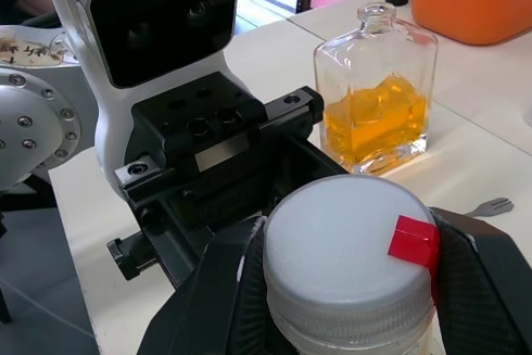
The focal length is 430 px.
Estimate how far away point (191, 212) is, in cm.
13.0
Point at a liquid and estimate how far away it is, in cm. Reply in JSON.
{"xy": [376, 125], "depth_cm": 36.6}
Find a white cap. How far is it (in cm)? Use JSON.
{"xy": [352, 304], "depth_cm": 7.6}
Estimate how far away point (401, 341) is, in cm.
8.3
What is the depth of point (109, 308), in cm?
30.1
